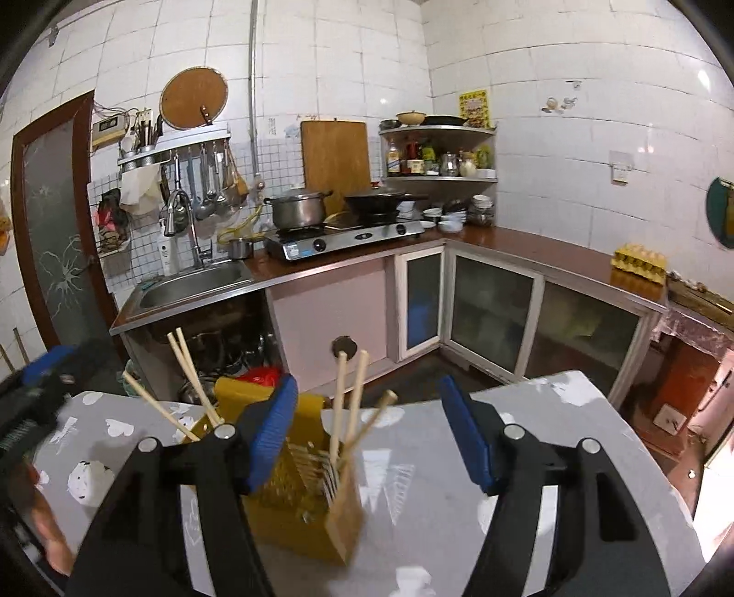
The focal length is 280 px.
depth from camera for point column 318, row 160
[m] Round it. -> 1.44 meters
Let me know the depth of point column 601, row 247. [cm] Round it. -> 113 centimeters
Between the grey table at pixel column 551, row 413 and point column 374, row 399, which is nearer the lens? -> The grey table at pixel column 551, row 413
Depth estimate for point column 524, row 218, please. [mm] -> 1505 millimeters
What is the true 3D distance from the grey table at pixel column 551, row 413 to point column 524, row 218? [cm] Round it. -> 152 centimeters
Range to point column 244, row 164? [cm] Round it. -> 124 centimeters
